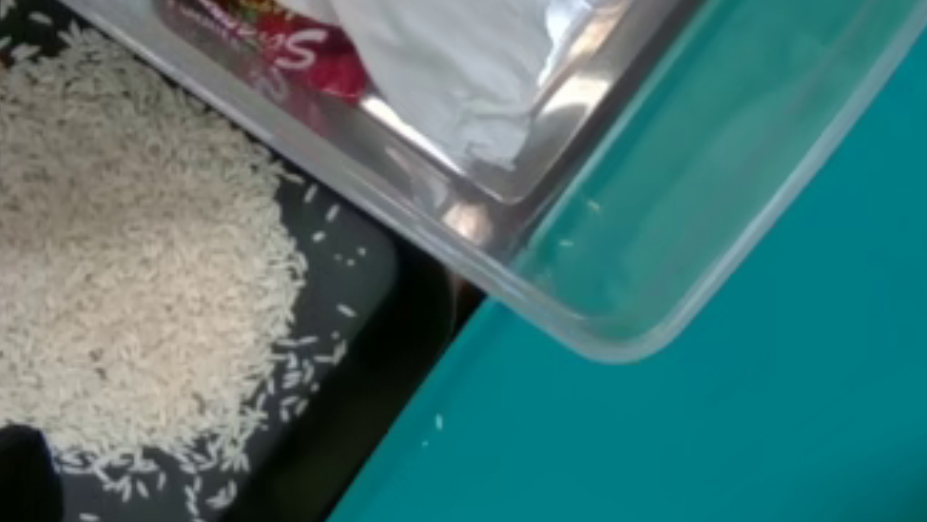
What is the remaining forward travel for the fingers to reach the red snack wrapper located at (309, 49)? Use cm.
17 cm

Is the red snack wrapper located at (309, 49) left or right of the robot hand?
Left

